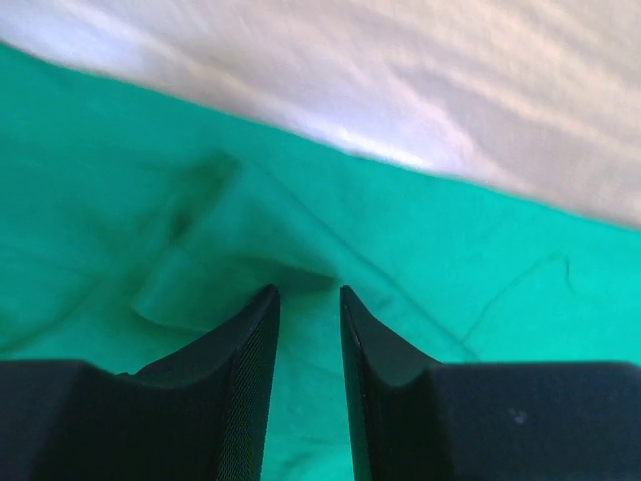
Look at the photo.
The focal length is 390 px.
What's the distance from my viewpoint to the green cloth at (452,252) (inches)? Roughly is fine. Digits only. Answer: 7
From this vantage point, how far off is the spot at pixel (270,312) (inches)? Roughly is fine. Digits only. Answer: 5
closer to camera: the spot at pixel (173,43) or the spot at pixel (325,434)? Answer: spot at pixel (173,43)
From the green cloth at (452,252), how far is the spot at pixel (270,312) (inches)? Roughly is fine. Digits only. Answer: 4
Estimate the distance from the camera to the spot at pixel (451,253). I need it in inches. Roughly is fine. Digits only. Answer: 7
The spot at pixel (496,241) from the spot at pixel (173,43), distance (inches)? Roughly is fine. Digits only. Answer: 6
